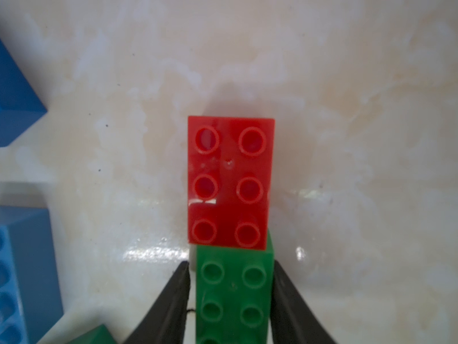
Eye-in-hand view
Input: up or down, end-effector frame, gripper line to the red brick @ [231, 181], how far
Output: Up: 0.052 meters.
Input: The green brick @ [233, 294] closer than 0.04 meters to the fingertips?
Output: Yes.
